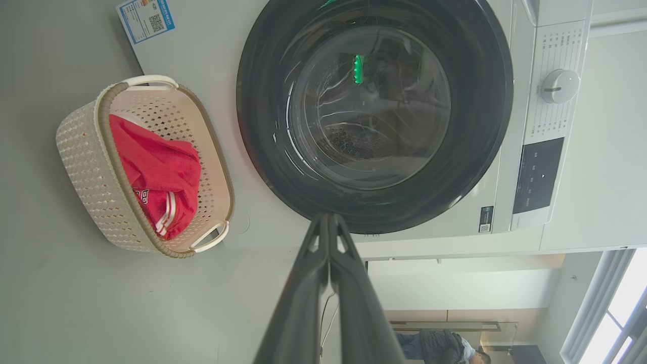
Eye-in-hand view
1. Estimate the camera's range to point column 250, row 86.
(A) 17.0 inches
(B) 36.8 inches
(A) 17.0 inches
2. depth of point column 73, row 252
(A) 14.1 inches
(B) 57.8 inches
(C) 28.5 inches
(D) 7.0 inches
(A) 14.1 inches
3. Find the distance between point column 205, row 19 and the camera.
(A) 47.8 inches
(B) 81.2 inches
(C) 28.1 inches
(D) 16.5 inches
(D) 16.5 inches
